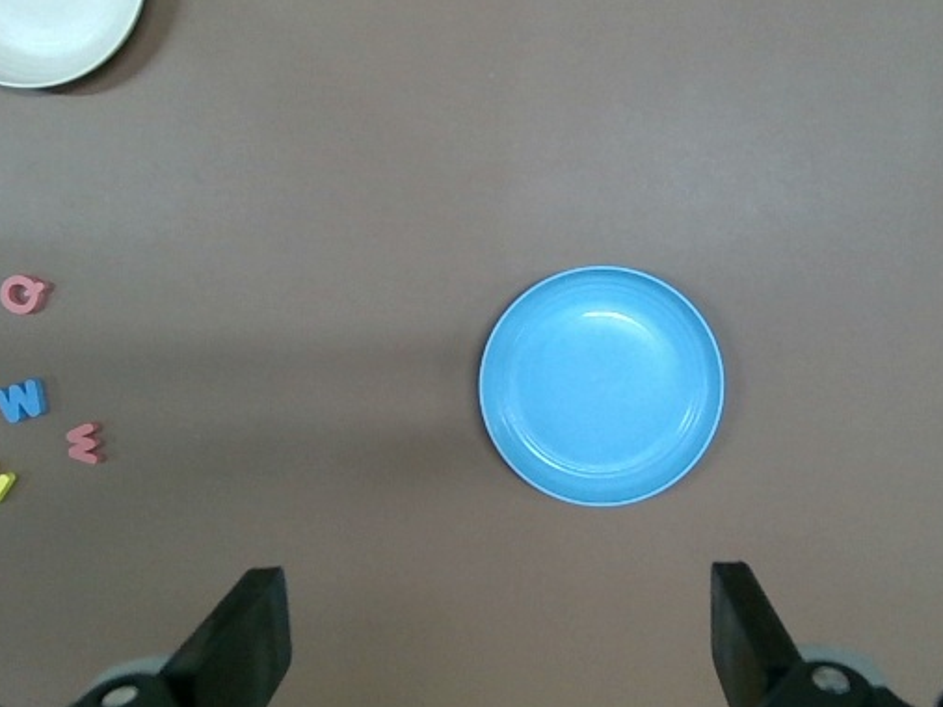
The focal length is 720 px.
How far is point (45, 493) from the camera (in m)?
0.626
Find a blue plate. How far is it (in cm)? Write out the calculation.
Location: (601, 374)
Edges: (480, 386), (724, 386)
Size in pixels = 724 - 480 = 244 px
Actual size: about 19.8 cm
Distance from the camera = focal length * actual size / size in pixels = 720 * 19.8 / 244 = 58.4 cm
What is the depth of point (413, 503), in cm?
61.9
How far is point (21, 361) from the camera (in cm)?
61.5
